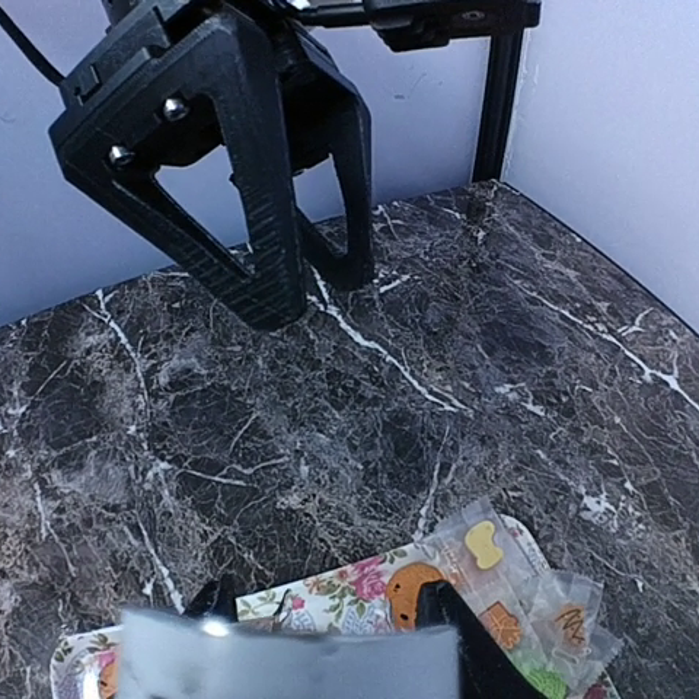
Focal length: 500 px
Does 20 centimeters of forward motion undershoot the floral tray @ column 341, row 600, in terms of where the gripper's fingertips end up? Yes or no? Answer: No.
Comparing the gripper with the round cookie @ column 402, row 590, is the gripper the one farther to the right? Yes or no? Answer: No.
